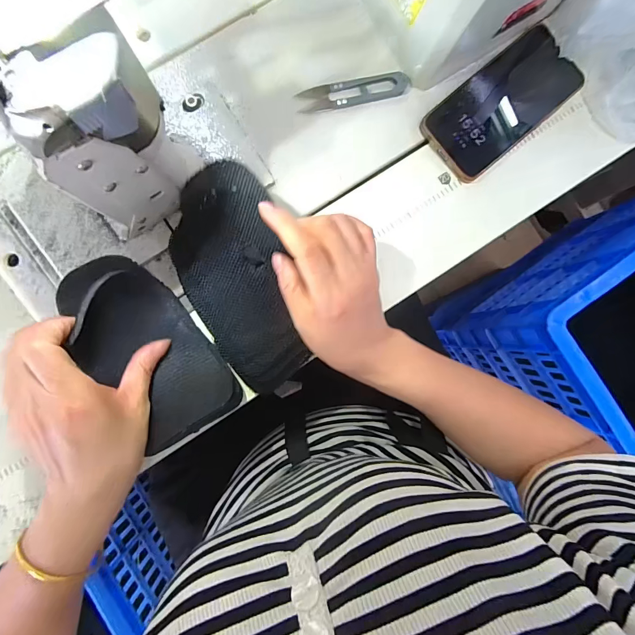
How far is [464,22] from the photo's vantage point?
0.263 m

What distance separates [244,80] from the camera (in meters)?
0.323

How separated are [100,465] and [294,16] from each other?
0.399 metres

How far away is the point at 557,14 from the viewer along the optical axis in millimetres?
332

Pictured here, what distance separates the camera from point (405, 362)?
11.77 inches

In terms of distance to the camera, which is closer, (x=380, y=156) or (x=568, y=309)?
(x=380, y=156)

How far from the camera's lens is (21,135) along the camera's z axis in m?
0.159

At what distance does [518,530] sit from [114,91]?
287 mm

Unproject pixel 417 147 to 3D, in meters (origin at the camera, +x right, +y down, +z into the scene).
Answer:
(0.097, -0.164, 0.349)

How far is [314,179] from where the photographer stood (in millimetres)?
338

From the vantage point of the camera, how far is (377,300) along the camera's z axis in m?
0.291

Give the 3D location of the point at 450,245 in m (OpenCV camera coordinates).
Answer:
(0.126, -0.068, 0.342)

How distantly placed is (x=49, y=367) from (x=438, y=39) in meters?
0.365

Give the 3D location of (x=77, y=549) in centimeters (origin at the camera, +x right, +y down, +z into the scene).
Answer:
(-16.2, 15.7, 24.5)

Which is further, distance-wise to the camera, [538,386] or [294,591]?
[538,386]

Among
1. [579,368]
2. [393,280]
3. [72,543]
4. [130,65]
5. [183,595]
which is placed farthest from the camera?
[579,368]

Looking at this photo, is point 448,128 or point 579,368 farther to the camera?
point 579,368

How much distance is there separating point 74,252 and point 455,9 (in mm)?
349

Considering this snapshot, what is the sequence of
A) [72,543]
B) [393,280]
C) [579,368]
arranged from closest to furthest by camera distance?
[72,543], [393,280], [579,368]

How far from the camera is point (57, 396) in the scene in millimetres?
225

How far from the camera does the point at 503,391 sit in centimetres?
32.1

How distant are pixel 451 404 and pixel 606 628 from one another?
17.3 centimetres

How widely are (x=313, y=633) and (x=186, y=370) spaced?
0.199m
